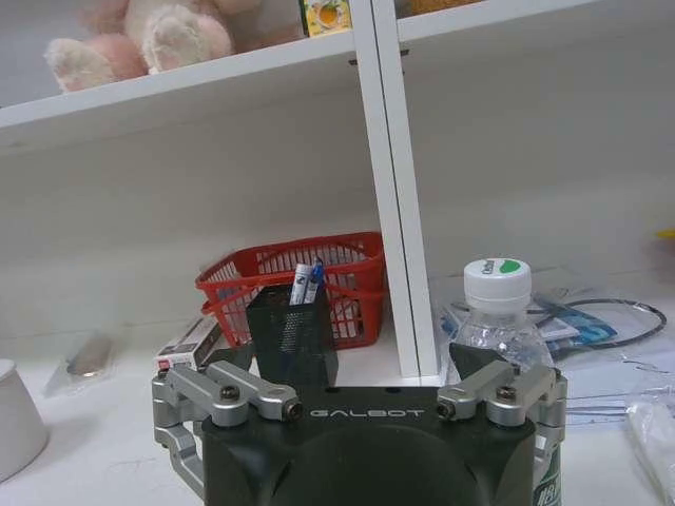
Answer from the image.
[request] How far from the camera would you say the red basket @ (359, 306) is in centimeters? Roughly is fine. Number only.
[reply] 50
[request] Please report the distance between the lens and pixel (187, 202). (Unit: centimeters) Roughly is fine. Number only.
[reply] 67
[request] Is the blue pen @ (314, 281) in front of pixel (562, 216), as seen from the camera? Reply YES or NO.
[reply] YES
